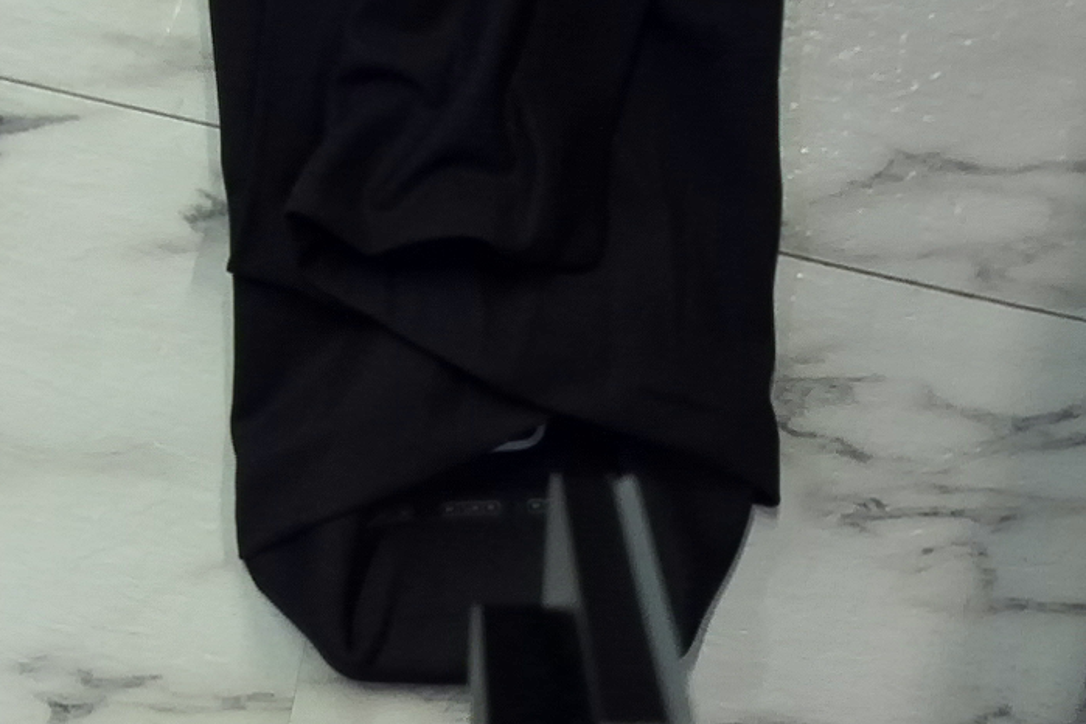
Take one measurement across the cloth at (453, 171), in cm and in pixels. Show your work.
Real size: about 18.5 cm
Opposite edges: (226, 171), (776, 171)
Apparent size = 776 - 226 = 550 px
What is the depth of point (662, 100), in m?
0.538
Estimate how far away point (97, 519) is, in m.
0.553
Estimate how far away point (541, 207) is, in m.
0.504
